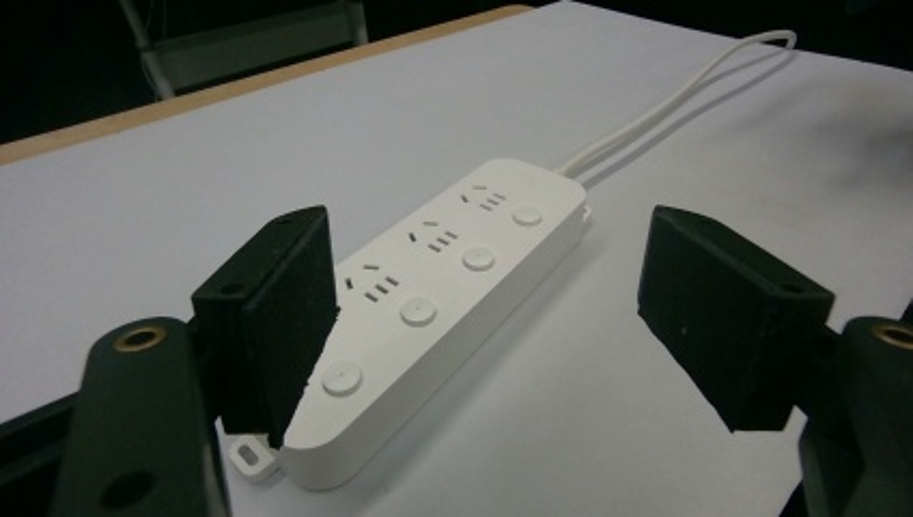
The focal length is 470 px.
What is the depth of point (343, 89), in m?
0.473
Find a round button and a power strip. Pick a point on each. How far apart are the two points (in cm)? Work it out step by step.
Round button: pixel (343, 371), depth: about 17.4 cm
Power strip: pixel (438, 278), depth: about 21.2 cm
Difference across the image: about 4.7 cm
Depth difference = 21.2 - 17.4 = 3.8 cm
Total distance = sqrt(difference across the image^2 + depth difference^2) = sqrt(4.7^2 + 3.8^2) = 6.0 cm
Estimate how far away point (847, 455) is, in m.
0.064
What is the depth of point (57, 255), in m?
0.284
